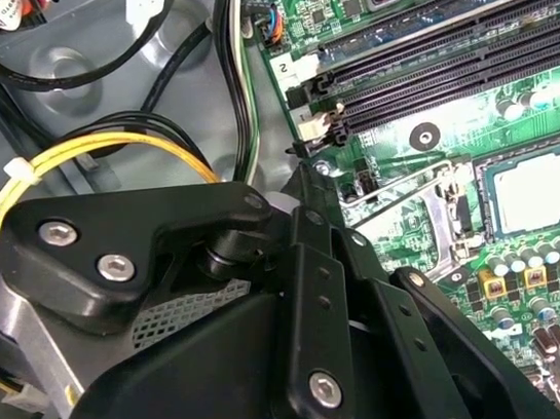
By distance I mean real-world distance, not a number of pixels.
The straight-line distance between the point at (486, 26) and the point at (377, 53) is 36mm.
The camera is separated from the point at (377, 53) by 143mm.
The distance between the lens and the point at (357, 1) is 139mm.
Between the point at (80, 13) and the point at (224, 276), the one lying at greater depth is the point at (80, 13).
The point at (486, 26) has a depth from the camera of 137mm.
